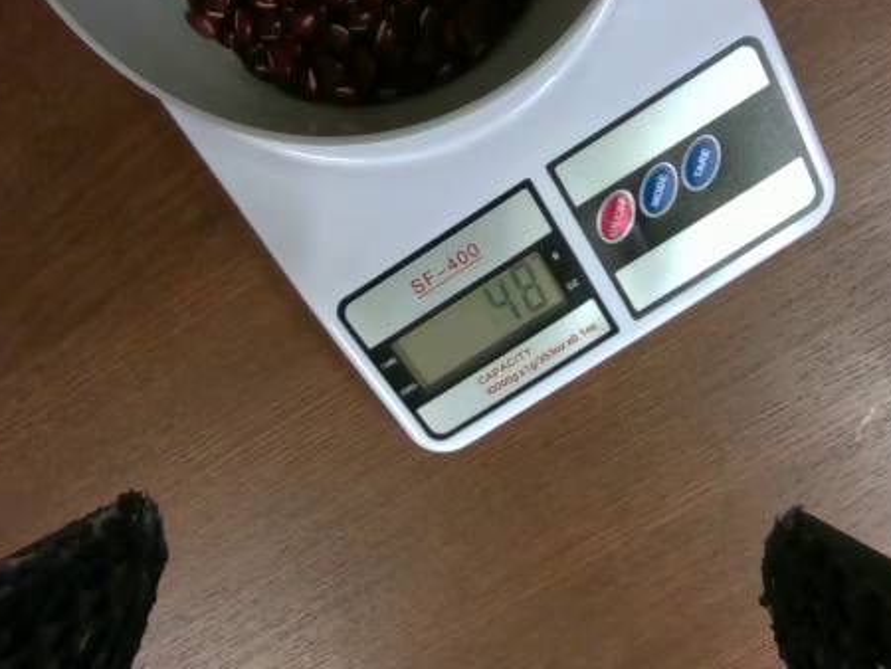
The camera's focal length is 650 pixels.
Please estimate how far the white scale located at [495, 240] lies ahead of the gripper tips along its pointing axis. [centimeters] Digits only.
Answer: 10.8
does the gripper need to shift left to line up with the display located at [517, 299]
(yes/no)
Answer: No.
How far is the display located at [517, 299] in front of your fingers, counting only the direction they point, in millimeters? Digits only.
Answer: 106
